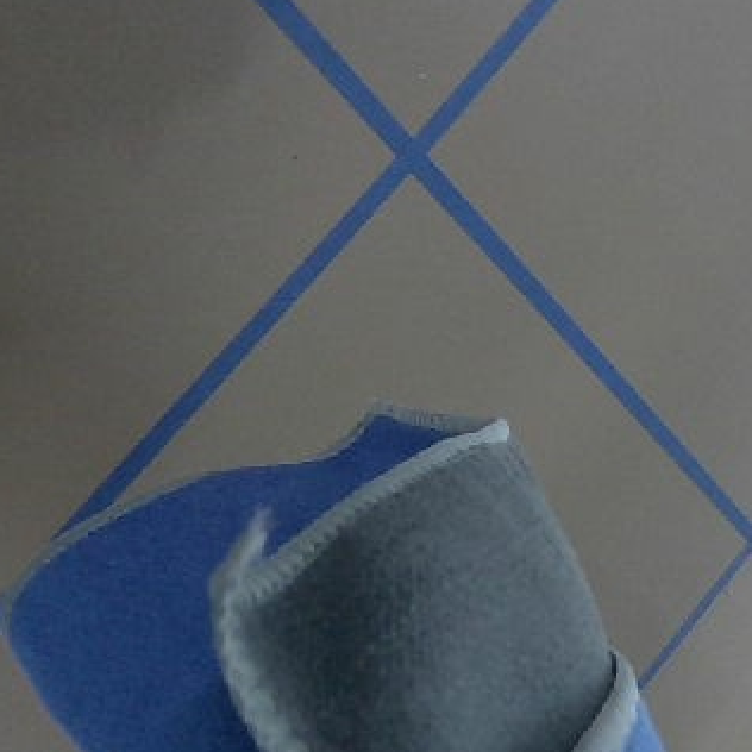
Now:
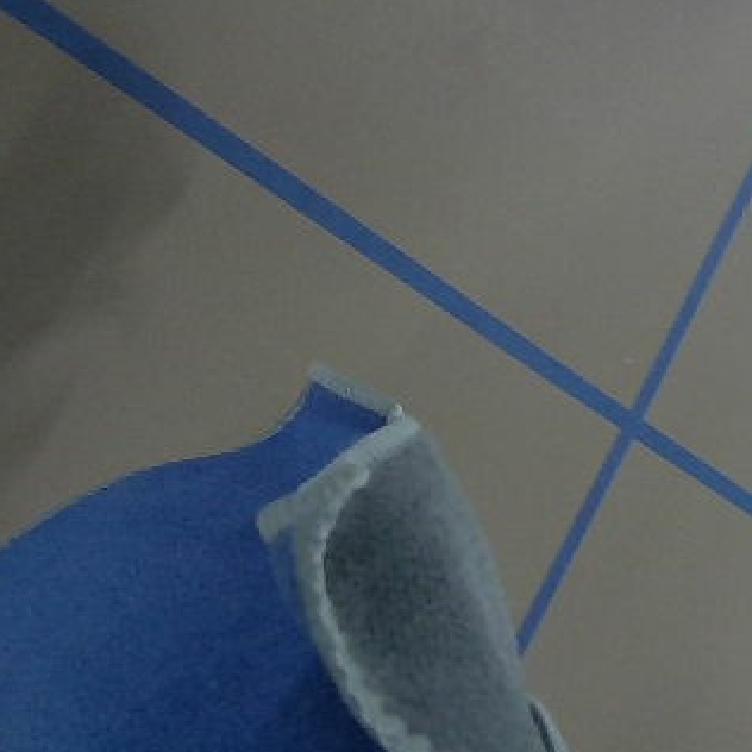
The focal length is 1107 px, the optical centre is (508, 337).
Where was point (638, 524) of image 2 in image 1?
[399, 275]
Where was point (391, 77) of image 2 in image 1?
out of view
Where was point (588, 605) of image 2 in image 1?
[320, 349]
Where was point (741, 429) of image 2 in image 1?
[546, 206]
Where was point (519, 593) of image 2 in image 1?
[234, 308]
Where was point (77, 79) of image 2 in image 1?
out of view
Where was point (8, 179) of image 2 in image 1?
out of view
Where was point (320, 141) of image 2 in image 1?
out of view
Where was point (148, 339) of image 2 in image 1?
out of view
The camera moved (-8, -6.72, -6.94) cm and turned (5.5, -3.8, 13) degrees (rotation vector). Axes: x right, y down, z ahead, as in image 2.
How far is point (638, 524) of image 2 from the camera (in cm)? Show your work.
Same point in image 1: (399, 275)
Lens distortion: small
Without the rotation = (399, 275) rotated by (-5.5, 3.8, -13) degrees = (473, 398)
Disparity in x = 473 - 638 = -165 px
Pixels from centre = 473 - 508 = -35 px
Depth = (focal length * move right - pixels from centre * move ahead) / disparity = (1107 * (-8) - (-35) * (-6.94)) / (-165) = (-8856 - 242.9) / (-165) = -9098.9 / (-165) = 55.1 cm
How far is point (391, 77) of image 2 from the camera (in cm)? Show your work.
Same point in image 1: out of view, so can't triangulate
Depth by eye ~ 42.8 cm
